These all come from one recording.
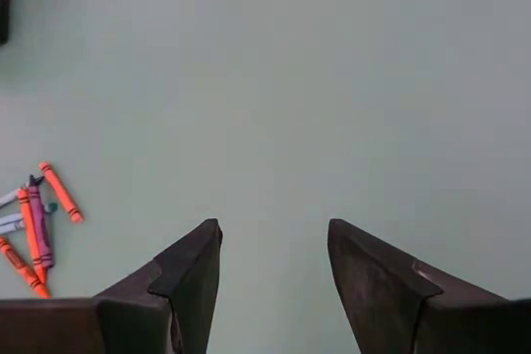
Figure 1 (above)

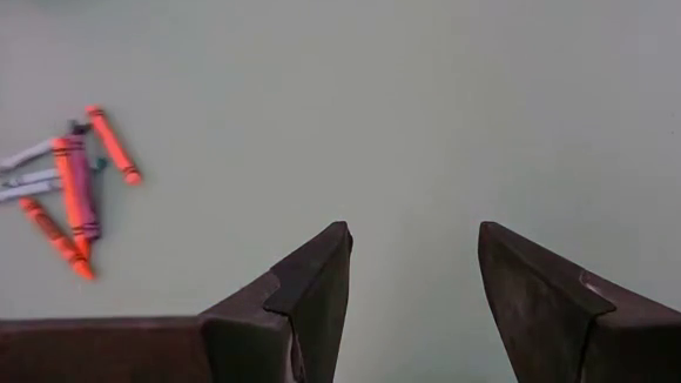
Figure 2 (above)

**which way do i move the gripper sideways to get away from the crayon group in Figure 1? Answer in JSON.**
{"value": "right"}

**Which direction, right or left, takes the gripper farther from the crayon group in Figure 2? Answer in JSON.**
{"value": "right"}

